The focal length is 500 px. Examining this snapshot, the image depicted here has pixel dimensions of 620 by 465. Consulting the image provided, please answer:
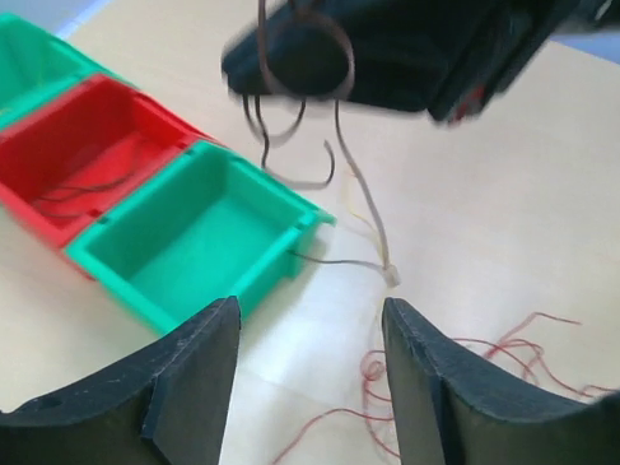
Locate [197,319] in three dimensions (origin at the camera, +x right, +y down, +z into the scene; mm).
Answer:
(-28, 21, 123)

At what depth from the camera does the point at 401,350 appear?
110 mm

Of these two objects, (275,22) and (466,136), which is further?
(466,136)

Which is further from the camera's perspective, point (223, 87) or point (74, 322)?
point (223, 87)

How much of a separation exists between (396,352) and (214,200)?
37.7cm

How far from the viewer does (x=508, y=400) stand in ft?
0.23

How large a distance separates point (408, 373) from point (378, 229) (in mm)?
383

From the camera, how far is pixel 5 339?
39.1 centimetres

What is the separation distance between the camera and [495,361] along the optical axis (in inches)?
16.34

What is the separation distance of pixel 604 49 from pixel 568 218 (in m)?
0.33

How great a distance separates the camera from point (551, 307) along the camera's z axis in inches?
17.73

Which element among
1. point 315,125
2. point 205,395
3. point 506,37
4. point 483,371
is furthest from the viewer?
point 315,125

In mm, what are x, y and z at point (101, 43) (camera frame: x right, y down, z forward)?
(-241, -217, 590)

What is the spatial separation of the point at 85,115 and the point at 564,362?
1.560ft

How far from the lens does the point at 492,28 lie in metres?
0.17

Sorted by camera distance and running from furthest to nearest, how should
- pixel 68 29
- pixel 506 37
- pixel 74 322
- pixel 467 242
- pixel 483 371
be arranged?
pixel 68 29
pixel 467 242
pixel 74 322
pixel 506 37
pixel 483 371

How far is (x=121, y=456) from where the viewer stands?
0.07m

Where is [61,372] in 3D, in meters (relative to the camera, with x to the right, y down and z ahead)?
(-0.189, 0.107, 0.380)

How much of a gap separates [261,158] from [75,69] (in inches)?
8.05

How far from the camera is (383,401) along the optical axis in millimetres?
389

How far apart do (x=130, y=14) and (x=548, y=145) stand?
525mm

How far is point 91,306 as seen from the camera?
0.41 m

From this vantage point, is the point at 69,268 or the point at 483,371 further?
the point at 69,268
